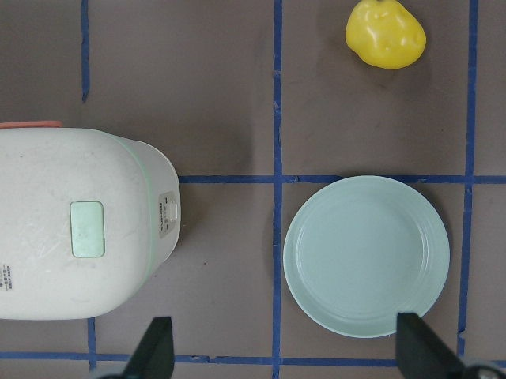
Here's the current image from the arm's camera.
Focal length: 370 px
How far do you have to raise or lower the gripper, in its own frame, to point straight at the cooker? 1.5 cm up
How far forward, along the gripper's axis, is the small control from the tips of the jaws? 22.1 cm
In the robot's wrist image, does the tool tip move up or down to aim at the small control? up
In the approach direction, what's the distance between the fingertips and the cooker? 13.3 cm
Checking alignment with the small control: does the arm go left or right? left
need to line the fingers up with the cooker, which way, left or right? left
